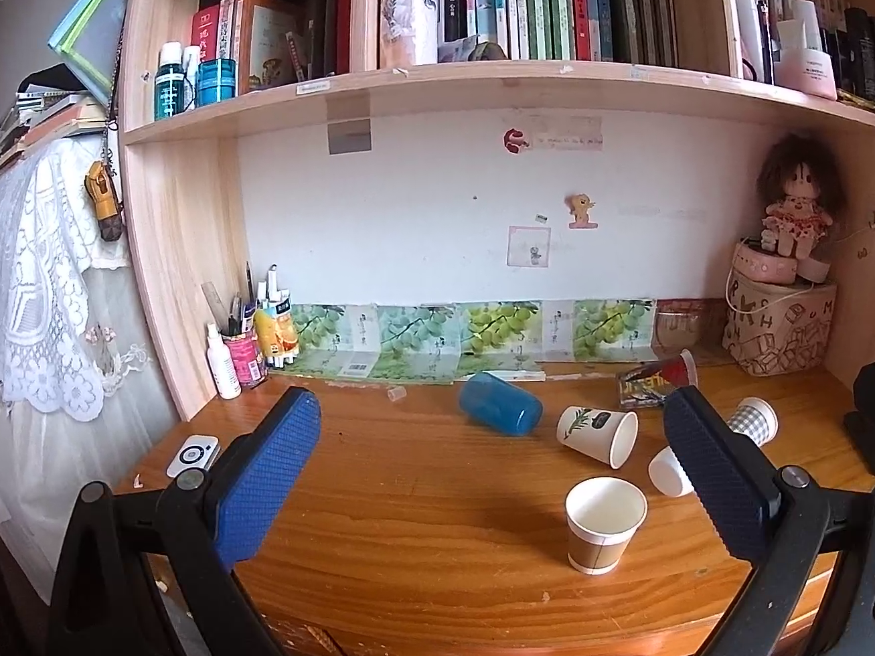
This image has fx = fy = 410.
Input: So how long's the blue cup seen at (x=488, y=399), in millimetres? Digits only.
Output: 113
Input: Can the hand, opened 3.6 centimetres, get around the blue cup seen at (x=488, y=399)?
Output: no
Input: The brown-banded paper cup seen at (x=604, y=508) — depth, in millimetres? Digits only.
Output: 328
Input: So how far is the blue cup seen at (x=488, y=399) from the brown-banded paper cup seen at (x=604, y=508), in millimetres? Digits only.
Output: 238
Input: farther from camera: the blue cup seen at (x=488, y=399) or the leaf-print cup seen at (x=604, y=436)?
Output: blue cup
